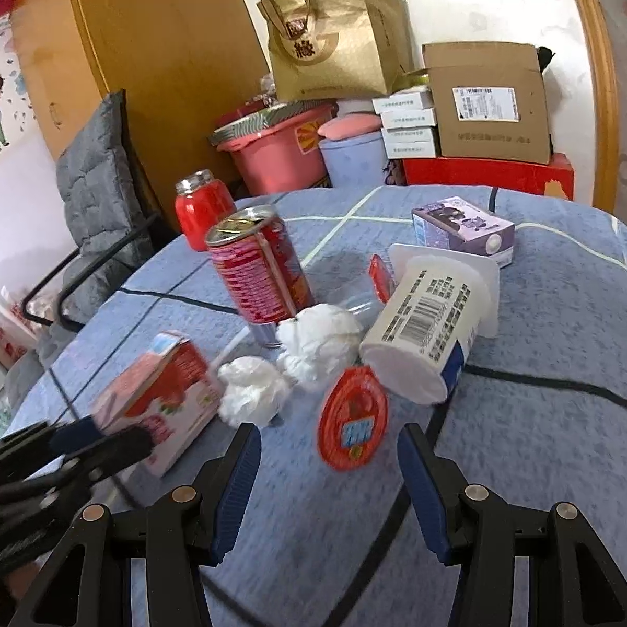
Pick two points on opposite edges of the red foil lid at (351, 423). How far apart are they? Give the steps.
True size: about 4.6 cm
Edges: (336, 471), (370, 369)
Apparent size = sqrt((370 - 336)^2 + (471 - 369)^2) = 108 px
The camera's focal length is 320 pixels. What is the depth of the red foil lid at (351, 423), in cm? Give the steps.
Distance = focal length * true size / apparent size = 320 * 4.6 / 108 = 13.6 cm
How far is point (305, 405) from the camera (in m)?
0.179
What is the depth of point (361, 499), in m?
0.133
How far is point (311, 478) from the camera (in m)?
0.147
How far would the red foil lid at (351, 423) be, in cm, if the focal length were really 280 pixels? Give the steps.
Distance = focal length * true size / apparent size = 280 * 4.6 / 108 = 11.9 cm
